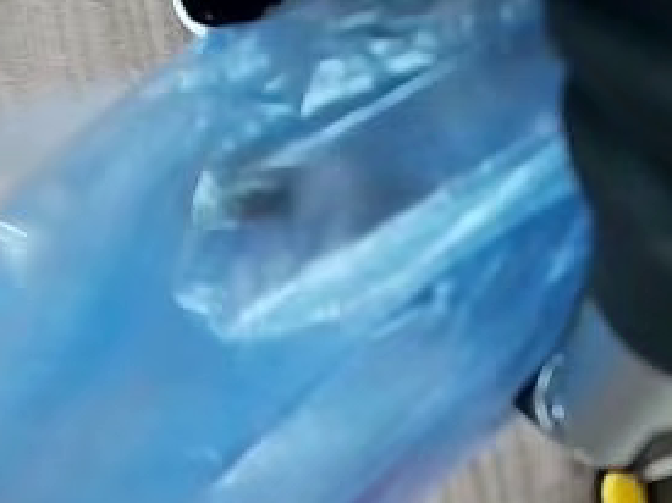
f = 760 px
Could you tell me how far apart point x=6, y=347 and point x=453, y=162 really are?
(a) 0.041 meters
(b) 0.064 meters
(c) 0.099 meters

b

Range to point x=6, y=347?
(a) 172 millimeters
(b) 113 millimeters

b

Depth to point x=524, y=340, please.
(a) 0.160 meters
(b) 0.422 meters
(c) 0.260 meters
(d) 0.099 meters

d

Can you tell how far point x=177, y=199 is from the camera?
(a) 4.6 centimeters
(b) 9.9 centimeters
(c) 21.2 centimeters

b

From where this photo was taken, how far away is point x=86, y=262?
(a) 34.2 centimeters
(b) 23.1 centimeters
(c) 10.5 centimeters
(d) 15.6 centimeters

c

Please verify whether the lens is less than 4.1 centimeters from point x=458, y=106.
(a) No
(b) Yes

a

